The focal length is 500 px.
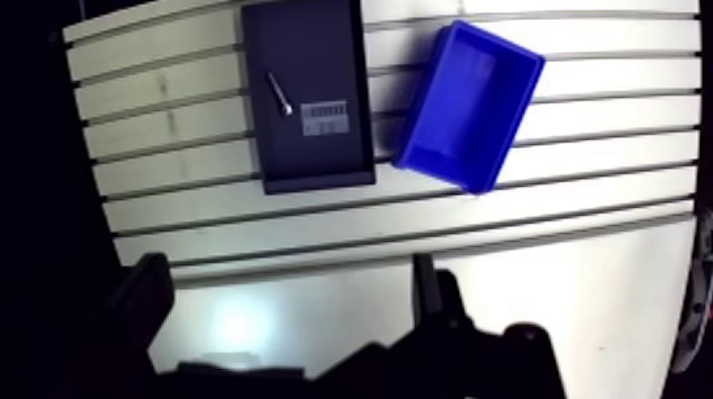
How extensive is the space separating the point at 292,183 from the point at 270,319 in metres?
0.19

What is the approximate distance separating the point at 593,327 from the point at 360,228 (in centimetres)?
36.8

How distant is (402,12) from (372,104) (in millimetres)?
108

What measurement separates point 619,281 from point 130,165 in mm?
662

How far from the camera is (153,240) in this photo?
60.4 centimetres

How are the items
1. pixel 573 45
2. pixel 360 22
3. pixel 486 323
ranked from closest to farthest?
1. pixel 360 22
2. pixel 573 45
3. pixel 486 323

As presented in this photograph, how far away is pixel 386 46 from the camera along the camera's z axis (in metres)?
0.53

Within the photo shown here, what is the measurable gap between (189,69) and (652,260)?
0.65 m

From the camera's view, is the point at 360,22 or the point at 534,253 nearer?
the point at 360,22

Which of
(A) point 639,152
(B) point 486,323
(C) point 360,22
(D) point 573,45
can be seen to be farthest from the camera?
(B) point 486,323

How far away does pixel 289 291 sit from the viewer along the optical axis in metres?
0.61

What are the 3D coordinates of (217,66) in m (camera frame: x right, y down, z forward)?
(-0.156, -0.149, 0.534)

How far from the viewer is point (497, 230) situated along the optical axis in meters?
0.60

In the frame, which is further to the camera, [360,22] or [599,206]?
[599,206]

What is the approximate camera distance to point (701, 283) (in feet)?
2.00

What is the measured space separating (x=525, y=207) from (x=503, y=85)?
0.15 meters

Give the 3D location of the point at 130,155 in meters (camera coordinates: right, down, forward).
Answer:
(-0.279, -0.055, 0.573)

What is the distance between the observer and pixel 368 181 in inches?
21.55

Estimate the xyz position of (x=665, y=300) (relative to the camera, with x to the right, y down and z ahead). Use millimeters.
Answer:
(458, 149, 633)

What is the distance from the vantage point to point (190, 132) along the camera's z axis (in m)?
0.56

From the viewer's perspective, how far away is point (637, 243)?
0.60 m

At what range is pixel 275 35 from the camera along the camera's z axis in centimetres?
51.8

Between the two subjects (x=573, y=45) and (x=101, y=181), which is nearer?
(x=573, y=45)
